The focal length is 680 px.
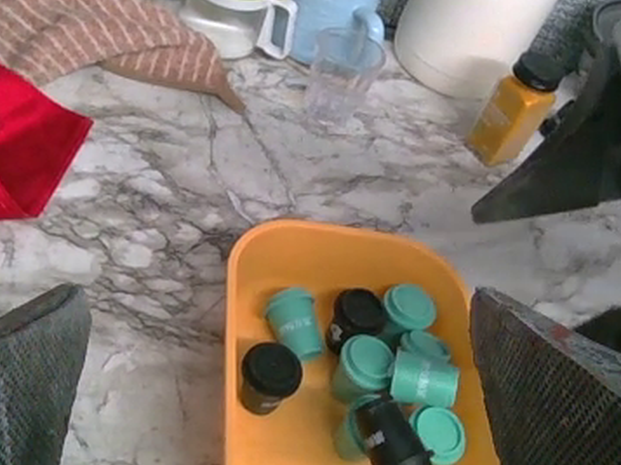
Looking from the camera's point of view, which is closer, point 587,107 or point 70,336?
point 70,336

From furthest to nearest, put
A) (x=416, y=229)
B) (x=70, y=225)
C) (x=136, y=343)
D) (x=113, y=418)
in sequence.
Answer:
(x=416, y=229) > (x=70, y=225) > (x=136, y=343) > (x=113, y=418)

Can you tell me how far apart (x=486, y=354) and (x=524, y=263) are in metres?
0.473

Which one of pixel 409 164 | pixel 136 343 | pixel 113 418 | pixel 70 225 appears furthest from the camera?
pixel 409 164

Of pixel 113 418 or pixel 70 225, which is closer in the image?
pixel 113 418

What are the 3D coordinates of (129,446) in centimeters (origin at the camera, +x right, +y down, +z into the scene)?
(-10.3, 12.2, 38.6)

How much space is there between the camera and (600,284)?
603 mm

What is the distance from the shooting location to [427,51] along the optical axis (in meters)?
0.700

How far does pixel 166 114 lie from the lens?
0.573 metres

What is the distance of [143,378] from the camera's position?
415 millimetres

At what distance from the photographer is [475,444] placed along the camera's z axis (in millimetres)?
412

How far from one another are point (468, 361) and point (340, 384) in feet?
0.273

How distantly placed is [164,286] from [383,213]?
0.668ft

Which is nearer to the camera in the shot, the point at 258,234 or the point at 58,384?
the point at 58,384

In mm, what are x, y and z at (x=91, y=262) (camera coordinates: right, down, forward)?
(-149, 20, 456)

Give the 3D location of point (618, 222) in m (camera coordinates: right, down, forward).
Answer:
(0.298, -0.010, 0.669)

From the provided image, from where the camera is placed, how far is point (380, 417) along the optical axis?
1.206 ft

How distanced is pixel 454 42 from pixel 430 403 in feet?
1.328

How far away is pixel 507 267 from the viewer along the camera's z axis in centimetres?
57.9

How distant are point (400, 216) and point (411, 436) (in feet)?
0.804

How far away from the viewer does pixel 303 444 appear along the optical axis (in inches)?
16.37

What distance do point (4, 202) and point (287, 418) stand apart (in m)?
0.227

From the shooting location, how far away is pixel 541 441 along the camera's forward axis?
0.361ft
